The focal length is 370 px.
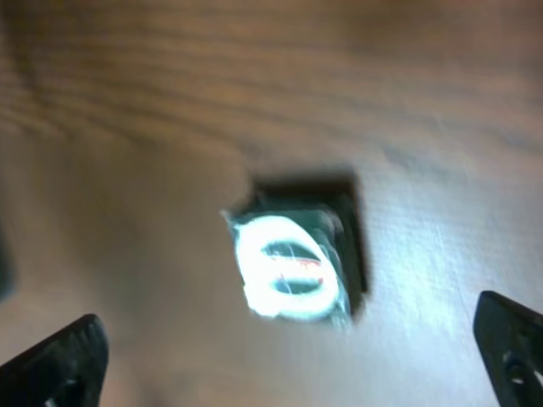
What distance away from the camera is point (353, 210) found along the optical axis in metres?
0.18

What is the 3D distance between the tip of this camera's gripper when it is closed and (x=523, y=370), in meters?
0.06

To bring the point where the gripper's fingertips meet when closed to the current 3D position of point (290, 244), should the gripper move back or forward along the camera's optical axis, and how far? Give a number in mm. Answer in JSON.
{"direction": "forward", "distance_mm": 87}

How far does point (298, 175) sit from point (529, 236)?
0.349 ft

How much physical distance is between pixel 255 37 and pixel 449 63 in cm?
9.0

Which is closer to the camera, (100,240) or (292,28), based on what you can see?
(292,28)

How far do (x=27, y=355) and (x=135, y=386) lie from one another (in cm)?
35.2

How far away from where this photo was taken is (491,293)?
0.290 ft

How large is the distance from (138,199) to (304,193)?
13.4cm

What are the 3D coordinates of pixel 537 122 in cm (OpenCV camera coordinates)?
(9.9, -3.0, 13.3)

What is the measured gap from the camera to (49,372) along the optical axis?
75 millimetres

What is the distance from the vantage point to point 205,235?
0.800 feet

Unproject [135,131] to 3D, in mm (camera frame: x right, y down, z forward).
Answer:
(-90, -48, 244)

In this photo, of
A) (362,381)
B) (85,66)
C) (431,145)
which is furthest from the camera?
(85,66)

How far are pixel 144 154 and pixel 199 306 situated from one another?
11.8cm

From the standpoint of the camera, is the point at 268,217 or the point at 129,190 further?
the point at 129,190

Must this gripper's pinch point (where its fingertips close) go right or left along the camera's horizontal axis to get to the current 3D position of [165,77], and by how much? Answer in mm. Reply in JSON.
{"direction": "left", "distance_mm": 63}

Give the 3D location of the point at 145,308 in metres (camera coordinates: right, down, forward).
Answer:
(-0.107, 0.089, 0.312)

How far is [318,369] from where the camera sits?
23.4 centimetres

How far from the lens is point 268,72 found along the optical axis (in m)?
0.18

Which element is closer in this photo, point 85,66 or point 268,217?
point 268,217

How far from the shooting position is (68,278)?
1.199 ft

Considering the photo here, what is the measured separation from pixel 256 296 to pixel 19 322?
433 mm

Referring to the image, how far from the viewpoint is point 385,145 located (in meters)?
0.17

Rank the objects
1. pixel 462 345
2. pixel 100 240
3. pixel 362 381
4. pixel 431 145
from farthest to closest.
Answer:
pixel 100 240 > pixel 362 381 > pixel 462 345 > pixel 431 145

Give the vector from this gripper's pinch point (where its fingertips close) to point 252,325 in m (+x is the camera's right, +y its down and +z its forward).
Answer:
(-0.014, 0.049, 0.156)

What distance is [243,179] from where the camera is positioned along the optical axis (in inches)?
8.33
